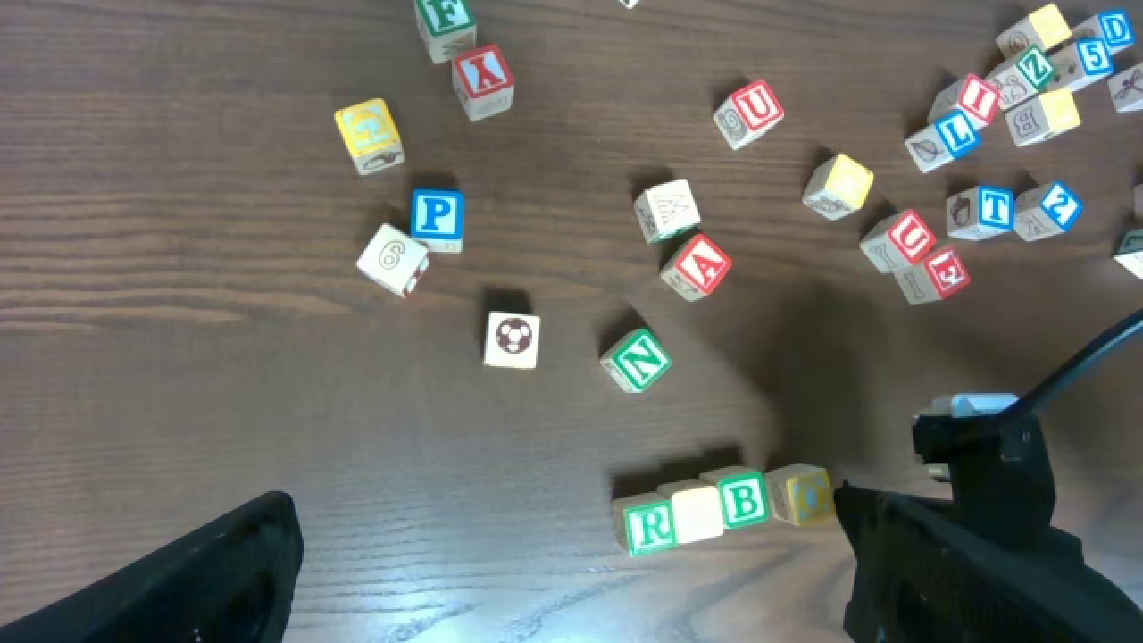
If someone meant to list the block at (x=367, y=127) and the red-lettered cube at (x=697, y=270) from left to right but mistakenly went right to left, which would they name first, the block at (x=367, y=127) or the red-lettered cube at (x=697, y=270)? Answer: the red-lettered cube
To centre the block at (x=367, y=127) in the photo, should the block at (x=367, y=127) be slid left or right, as seen from the camera? Answer: right
Viewed upside down, would the block at (x=367, y=127) look higher in the photo than the red-lettered cube at (x=697, y=270)? Answer: no
